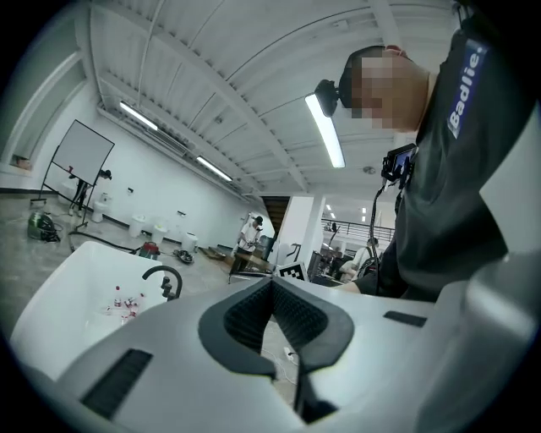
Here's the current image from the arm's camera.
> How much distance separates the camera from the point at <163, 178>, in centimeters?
approximately 338.2 cm
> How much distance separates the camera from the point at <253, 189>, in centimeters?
approximately 479.0 cm
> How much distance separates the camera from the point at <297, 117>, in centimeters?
approximately 164.0 cm
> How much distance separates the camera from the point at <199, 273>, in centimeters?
approximately 251.1 cm
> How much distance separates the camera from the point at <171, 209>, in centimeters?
approximately 372.7 cm
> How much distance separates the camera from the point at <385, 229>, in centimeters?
approximately 581.7 cm
